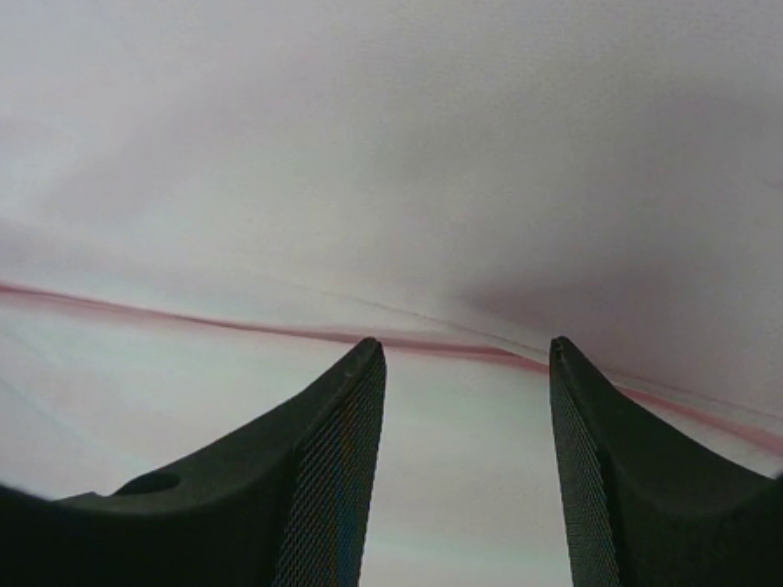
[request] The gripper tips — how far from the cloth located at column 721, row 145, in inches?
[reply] ~3 in.
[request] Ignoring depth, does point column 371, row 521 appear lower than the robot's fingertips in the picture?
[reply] Yes.
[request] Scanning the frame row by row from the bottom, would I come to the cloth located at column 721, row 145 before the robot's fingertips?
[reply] No.
